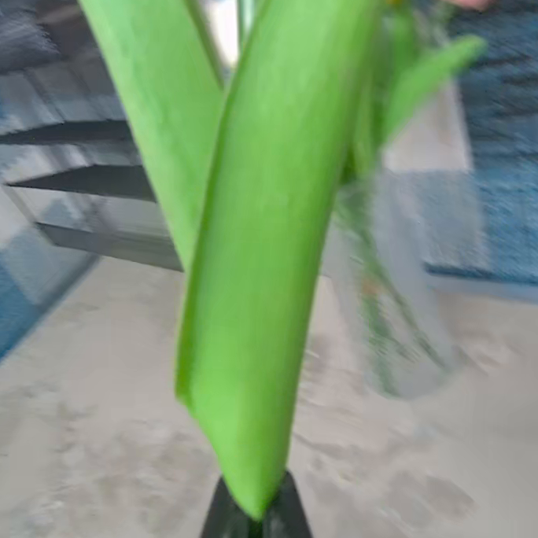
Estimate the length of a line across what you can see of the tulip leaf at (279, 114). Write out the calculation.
Real span ≈ 1.8 cm
Endpoints: (225, 102), (353, 131)
Span in pixels = √((353 - 225)² + (131 - 102)²) = 131 px
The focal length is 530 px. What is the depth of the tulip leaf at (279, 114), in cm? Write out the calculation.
Distance from the camera = focal length · real span / span in pixels = 530 · 1.8 / 131 = 7.3 cm
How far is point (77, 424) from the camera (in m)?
0.59
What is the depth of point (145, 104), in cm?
7.9
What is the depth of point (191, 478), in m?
0.48
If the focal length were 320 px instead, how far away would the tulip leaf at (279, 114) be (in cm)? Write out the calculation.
Distance from the camera = focal length · real span / span in pixels = 320 · 1.8 / 131 = 4.4 cm
